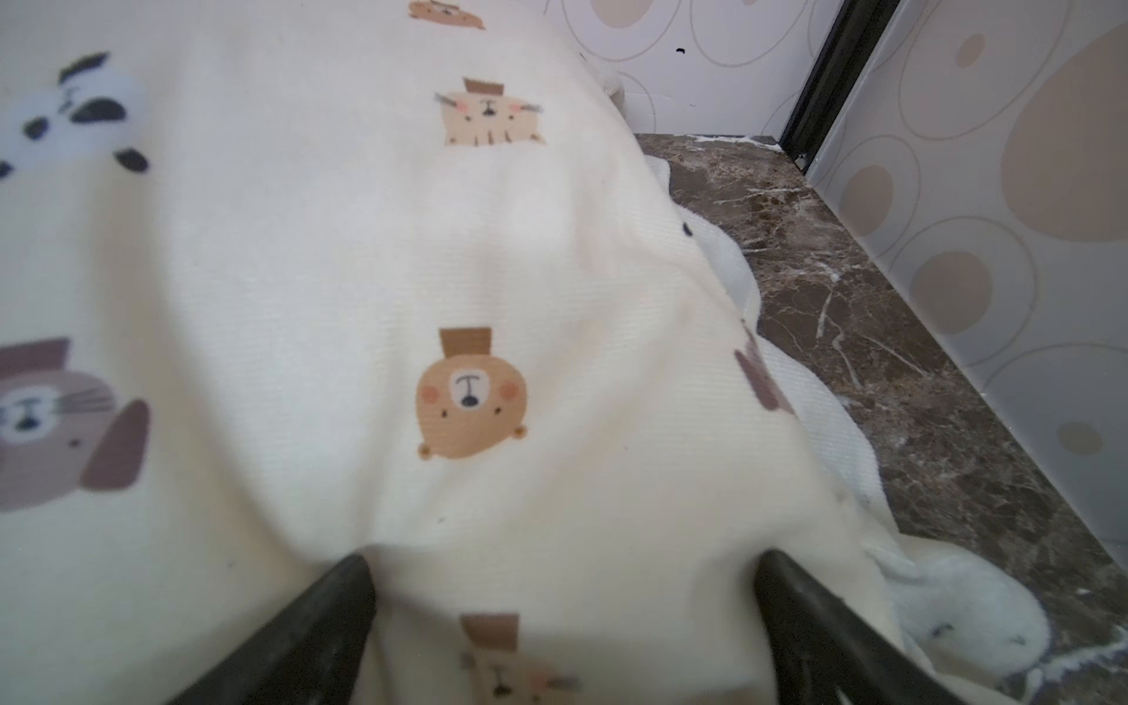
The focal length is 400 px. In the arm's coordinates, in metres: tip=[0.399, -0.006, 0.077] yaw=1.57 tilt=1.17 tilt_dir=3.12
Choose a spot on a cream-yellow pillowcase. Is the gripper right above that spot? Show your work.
Cream-yellow pillowcase: pixel (427, 261)
Spot straight below the gripper: (553, 621)
Error right in the image ~ -0.036 m
Error up in the image ~ 0.056 m
Image right, in the arm's axes = (cos(yaw), sin(yaw)) = (cos(1.57), sin(1.57)) = (0.001, 1.000)
Image up, in the arm's axes = (-sin(yaw), cos(yaw)) = (-1.000, 0.001)
Move = error right * image right + error up * image up = -0.036 * (0.001, 1.000) + 0.056 * (-1.000, 0.001) = (-0.056, -0.036) m
Goal = tip + move = (0.399, -0.006) + (-0.056, -0.036) = (0.343, -0.042) m
Length of the move = sqrt((-0.056)**2 + (-0.036)**2) = 0.067 m
Lined up (within 0.02 m)? 0.067 >= 0.02, so no
